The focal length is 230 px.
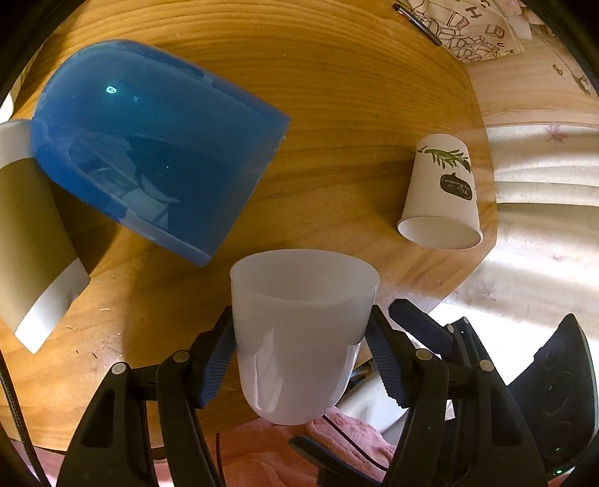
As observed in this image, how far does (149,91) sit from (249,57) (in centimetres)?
9.8

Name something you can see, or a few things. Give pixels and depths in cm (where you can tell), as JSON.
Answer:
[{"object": "white leaf-print paper cup", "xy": [442, 195], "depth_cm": 13.4}, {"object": "round wooden table", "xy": [337, 94], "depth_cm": 14.1}, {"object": "blue plastic cup", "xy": [150, 150], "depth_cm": 5.3}, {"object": "white translucent plastic cup", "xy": [300, 337], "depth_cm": 7.9}, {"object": "brown-sleeved paper cup", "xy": [30, 232]}]

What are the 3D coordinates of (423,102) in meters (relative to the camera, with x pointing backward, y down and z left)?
(-0.194, -0.168, -0.140)

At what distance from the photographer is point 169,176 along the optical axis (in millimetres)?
57

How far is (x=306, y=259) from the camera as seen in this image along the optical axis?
107mm

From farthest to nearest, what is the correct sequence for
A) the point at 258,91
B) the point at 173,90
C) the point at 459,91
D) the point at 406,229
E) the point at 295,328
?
the point at 459,91 → the point at 406,229 → the point at 258,91 → the point at 295,328 → the point at 173,90

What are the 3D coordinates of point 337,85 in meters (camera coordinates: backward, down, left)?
(-0.140, -0.123, -0.028)

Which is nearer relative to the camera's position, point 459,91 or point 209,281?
point 209,281

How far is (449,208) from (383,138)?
81 millimetres

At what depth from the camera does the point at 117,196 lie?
0.055 metres

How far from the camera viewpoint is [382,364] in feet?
0.276

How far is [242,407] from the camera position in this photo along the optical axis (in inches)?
5.40

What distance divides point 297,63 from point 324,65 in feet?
0.076

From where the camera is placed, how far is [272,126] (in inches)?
2.61

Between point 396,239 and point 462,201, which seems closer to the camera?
point 462,201

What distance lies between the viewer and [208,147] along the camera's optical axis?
59 millimetres

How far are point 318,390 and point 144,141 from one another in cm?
11.7

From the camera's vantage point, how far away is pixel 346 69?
142 mm
